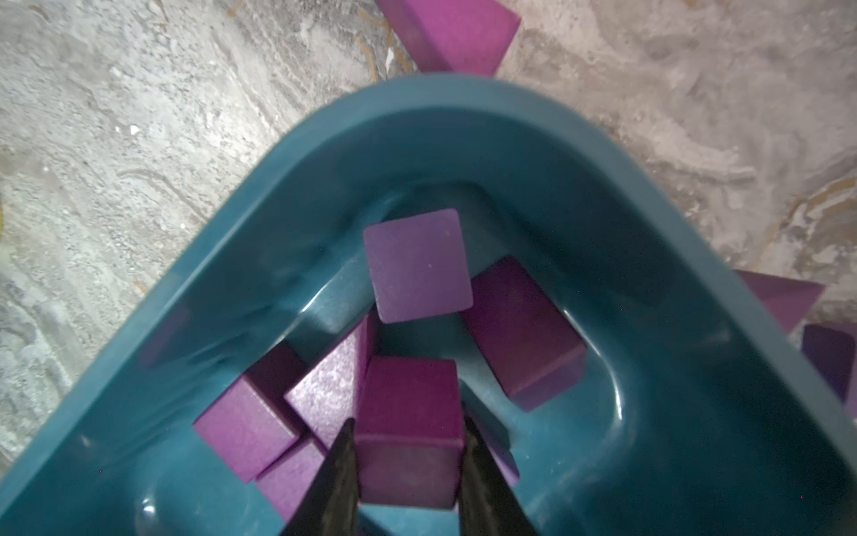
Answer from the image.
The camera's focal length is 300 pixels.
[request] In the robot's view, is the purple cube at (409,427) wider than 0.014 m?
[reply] Yes
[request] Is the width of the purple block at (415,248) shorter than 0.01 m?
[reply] No
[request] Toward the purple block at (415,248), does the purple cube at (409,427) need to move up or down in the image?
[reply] Up
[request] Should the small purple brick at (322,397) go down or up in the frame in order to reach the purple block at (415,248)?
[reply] Up
